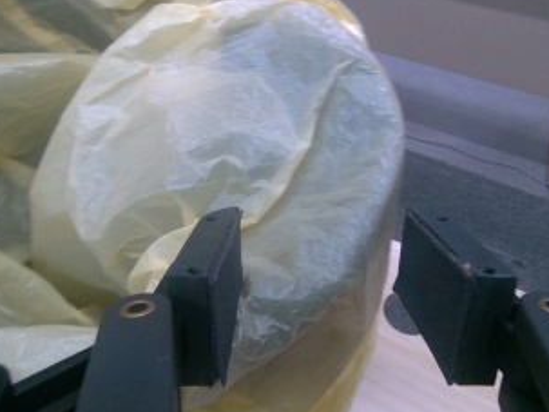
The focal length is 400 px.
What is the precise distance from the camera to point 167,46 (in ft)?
0.664

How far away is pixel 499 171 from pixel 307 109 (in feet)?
5.310

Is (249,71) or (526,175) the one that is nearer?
(249,71)

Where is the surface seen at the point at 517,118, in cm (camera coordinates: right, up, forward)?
(113.3, 40.6, 179.5)

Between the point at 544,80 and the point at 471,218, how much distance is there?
51.7 centimetres

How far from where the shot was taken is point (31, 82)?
234 millimetres

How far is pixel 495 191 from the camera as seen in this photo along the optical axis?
1444 millimetres

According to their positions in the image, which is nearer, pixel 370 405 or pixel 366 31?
pixel 370 405

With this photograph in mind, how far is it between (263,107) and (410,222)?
3.90 inches

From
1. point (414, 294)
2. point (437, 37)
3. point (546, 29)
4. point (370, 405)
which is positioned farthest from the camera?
point (437, 37)

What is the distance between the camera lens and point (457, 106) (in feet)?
6.081

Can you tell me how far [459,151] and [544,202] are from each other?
0.368 meters

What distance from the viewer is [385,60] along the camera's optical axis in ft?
7.042

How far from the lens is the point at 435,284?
8.4cm

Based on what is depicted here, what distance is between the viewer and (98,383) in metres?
0.051

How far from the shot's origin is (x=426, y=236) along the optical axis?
88 mm

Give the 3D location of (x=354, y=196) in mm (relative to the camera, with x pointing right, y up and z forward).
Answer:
(28, 3, 138)
